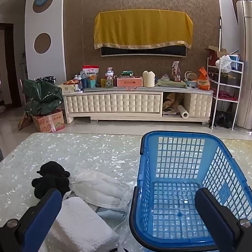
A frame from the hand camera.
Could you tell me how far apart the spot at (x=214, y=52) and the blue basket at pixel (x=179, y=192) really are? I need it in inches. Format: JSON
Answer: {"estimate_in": 69.4}
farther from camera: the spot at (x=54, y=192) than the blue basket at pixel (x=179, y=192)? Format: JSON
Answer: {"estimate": false}
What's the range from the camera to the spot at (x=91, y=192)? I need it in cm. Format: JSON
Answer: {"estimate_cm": 31.5}
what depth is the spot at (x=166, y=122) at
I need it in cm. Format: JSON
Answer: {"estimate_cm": 177.2}
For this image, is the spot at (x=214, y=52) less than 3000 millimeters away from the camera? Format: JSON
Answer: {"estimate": true}
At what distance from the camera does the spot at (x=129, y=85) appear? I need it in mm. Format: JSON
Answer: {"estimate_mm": 1616}
